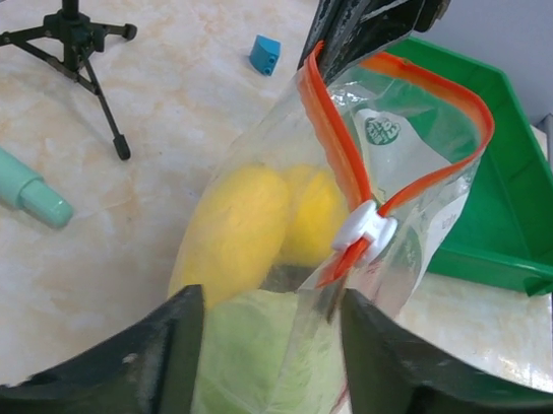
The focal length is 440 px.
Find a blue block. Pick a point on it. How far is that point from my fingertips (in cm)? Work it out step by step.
Where the fingertips would meet: at (268, 300), depth ≈ 14.9 cm
Blue block: at (265, 50), depth ≈ 53.4 cm
Ahead = object depth − fingertip depth = 53.4 − 14.9 = 38.5 cm
Right of the fingertips ≈ -0.3 cm
Down from the fingertips ≈ -25.6 cm
Distance = √(ahead² + right² + down²) = √(38.5² + (-0.3)² + (-25.6)²) = 46.2 cm
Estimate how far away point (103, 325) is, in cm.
32.4
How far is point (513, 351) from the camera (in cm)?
44.6
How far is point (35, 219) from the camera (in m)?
0.350
